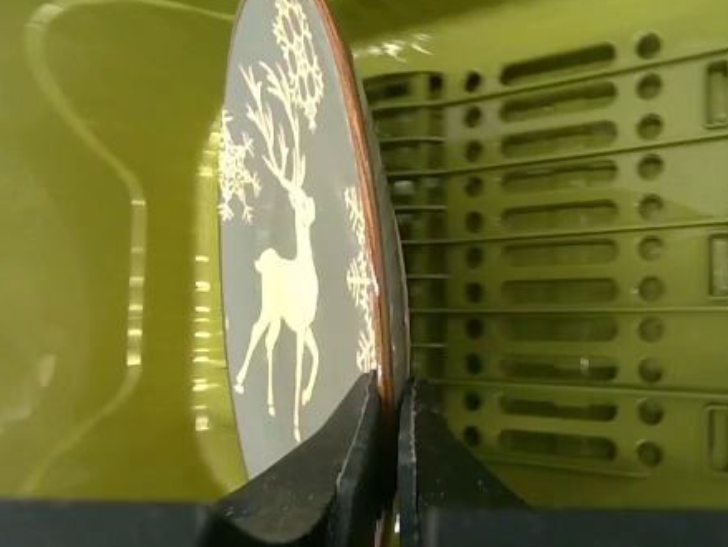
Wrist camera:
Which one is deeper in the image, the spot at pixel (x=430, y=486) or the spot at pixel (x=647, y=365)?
the spot at pixel (x=647, y=365)
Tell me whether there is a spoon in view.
No, there is no spoon in view.
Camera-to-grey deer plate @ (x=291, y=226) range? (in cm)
21.4 cm
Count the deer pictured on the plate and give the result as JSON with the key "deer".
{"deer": 1}
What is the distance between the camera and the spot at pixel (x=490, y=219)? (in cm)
28.1 cm
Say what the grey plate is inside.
The grey plate is inside an olive-green plastic crate.
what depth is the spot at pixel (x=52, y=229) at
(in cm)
31.8 cm
